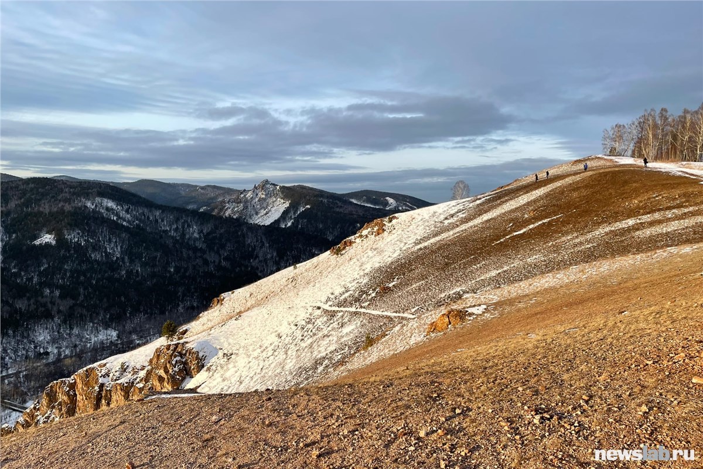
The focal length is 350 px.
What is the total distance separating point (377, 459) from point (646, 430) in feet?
17.9

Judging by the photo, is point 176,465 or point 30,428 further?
point 30,428

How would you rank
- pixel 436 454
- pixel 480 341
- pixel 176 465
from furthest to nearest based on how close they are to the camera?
1. pixel 480 341
2. pixel 176 465
3. pixel 436 454

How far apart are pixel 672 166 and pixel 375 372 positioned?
64906mm

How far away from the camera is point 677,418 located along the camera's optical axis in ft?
23.3

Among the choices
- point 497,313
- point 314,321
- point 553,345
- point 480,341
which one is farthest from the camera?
point 314,321

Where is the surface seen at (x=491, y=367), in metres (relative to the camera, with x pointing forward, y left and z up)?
(12.26, -4.86, -4.59)

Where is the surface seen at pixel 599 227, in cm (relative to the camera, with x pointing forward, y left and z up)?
(3372, -2362, 70)

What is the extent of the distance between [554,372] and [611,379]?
1532 mm

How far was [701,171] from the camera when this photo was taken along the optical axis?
46.6 m

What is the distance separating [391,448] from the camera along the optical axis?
27.6 ft

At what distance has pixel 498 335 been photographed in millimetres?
17125

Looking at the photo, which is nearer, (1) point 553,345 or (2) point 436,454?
(2) point 436,454

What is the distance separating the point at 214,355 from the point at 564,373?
37183 millimetres

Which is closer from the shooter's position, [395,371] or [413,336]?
[395,371]

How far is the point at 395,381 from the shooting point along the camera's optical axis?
13.1 m

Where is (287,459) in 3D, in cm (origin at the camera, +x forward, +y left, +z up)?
(883, 160, -562)

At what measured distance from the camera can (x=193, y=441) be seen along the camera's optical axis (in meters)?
11.1

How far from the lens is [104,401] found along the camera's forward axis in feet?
132

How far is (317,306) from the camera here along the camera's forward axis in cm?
4009

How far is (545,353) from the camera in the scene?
1248 cm

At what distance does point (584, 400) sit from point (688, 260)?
18089 millimetres

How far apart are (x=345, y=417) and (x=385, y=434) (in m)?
1.86
